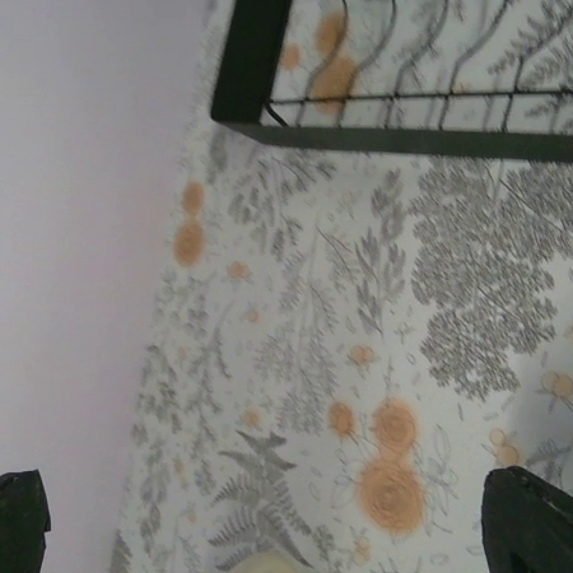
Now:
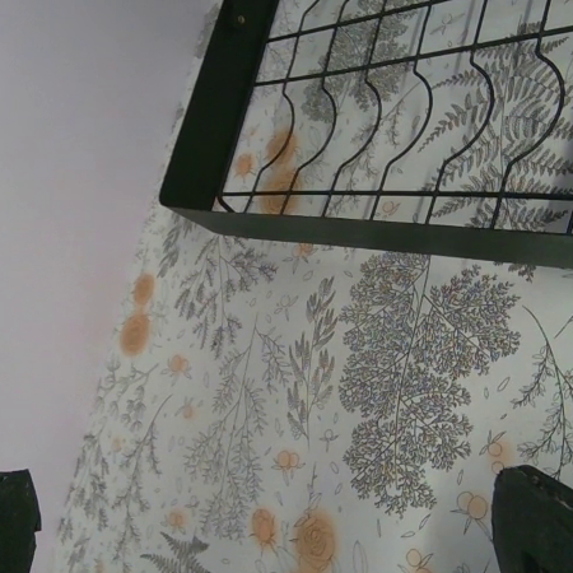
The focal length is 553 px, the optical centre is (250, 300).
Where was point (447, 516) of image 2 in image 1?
[531, 396]
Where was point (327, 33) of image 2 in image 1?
out of view
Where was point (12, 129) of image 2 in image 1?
[45, 37]
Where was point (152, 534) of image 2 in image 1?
[227, 433]
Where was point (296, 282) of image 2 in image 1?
[358, 178]
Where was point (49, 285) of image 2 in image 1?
[100, 202]
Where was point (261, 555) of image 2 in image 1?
[341, 445]
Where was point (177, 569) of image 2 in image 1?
[257, 463]
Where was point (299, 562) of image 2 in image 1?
[380, 448]
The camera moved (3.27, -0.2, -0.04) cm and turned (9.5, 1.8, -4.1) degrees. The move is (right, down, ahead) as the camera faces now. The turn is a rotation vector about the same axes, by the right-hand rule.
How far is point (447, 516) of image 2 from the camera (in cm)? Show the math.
Match in image 1: (531, 396)
Lens distortion: small
With the camera's turn undone = (531, 396) rotated by (-9.5, -1.8, 4.1) degrees = (511, 512)
Disparity in x = 511 - 447 = 64 px
Pixels from centre = 511 - 250 = 261 px
Depth = (focal length · move right - pixels from centre · move ahead) / disparity = (553 · 3.27 - 261 · (-0.04)) / 64 = (1808.31 - (-10.44)) / 64 = 1818.75 / 64 = 28.4 cm
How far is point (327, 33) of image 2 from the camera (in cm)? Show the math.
Match in image 1: out of view, so can't triangulate
Depth ≈ 41.5 cm
